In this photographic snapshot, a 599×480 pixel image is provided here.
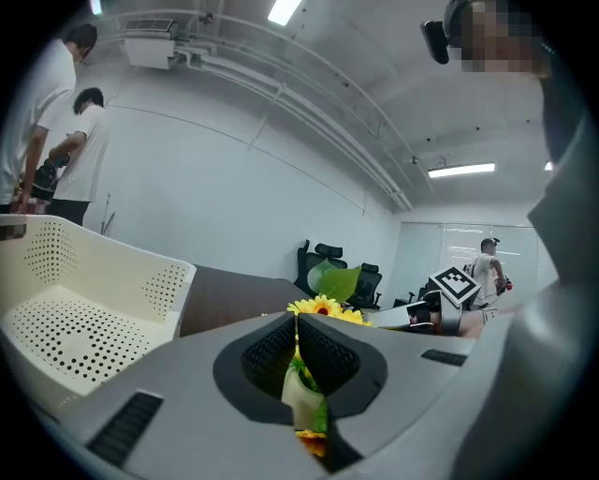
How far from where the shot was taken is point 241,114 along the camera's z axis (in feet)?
4.879

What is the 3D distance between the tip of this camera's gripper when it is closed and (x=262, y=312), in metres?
0.347

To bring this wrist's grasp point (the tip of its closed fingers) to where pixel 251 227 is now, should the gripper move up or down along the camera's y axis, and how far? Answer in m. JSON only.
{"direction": "up", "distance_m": 0.214}

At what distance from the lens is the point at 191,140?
1254 millimetres

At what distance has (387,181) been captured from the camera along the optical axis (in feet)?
7.697

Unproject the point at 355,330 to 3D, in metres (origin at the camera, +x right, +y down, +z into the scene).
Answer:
(0.034, 0.054, 0.073)

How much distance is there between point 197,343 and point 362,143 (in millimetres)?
3450

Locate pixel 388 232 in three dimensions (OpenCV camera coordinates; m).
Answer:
(2.276, -0.184, 3.220)

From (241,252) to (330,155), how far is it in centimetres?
214.5

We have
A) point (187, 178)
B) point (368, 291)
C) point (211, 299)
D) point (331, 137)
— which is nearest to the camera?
point (211, 299)

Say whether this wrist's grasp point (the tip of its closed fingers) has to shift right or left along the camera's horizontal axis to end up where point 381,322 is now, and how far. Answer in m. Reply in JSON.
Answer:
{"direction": "right", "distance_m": 0.107}

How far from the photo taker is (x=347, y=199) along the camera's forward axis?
8.030 ft

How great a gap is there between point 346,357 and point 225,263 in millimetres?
1796

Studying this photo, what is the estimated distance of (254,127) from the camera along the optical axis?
5.219 ft

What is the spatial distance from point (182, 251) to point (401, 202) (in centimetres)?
405.6

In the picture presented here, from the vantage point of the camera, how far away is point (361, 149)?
1.802m

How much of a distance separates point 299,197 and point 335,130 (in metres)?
1.085

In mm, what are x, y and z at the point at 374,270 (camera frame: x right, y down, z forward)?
(1345, 533, 2296)

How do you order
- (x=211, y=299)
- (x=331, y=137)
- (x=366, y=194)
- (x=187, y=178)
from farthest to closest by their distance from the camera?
1. (x=366, y=194)
2. (x=331, y=137)
3. (x=187, y=178)
4. (x=211, y=299)

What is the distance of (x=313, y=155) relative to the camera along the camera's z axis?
2054 mm

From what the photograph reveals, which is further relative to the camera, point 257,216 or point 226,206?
point 257,216

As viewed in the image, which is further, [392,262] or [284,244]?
[392,262]

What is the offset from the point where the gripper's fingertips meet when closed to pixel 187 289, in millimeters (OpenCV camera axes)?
(-138, 4, 27)

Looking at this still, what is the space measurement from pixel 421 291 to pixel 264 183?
340.6 cm

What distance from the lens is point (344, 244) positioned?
8.071ft

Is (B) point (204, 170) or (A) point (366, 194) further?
(A) point (366, 194)

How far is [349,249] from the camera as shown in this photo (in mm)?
2522
